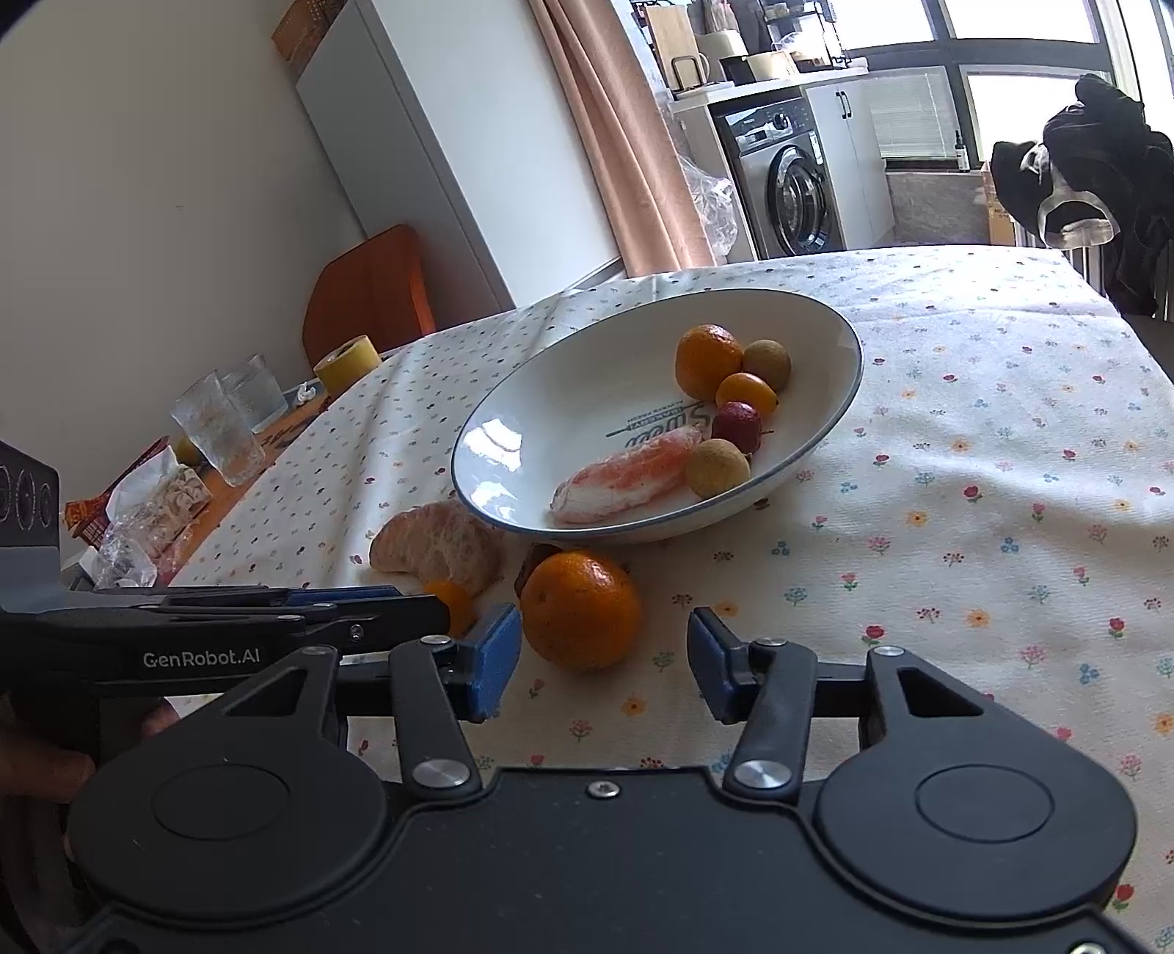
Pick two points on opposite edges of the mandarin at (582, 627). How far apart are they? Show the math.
True span ≈ 4.2 cm
Opposite edges: (575, 549), (586, 672)
Span in the image = √((586 - 575)² + (672 - 549)²) = 123 px
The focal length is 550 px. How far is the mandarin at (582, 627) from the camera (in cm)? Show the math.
Depth = focal length × true span / span in the image = 550 × 4.2 / 123 = 18.8 cm
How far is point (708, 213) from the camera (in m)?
1.34
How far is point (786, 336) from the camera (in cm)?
27.3
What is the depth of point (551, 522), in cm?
24.8
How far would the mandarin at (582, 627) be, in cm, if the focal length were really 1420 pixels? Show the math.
Depth = focal length × true span / span in the image = 1420 × 4.2 / 123 = 48.5 cm
